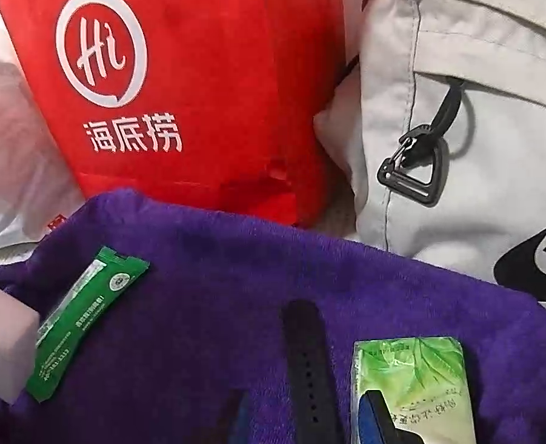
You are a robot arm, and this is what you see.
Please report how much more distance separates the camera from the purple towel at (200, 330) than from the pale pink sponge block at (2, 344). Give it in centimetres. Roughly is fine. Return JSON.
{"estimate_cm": 7}
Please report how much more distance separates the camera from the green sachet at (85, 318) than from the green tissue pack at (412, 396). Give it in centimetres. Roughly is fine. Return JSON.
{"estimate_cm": 9}
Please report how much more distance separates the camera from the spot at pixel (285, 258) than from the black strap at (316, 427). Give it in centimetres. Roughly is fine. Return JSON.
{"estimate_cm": 7}
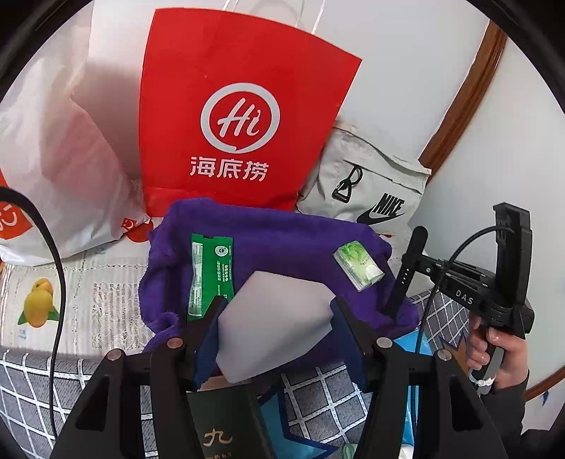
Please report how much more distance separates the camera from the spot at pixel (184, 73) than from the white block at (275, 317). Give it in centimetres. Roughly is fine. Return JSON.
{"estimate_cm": 5}
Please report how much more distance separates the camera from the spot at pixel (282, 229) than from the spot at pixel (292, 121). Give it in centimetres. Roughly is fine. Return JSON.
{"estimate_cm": 11}
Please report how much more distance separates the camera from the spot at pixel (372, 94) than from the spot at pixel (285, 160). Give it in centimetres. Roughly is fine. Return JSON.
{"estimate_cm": 9}
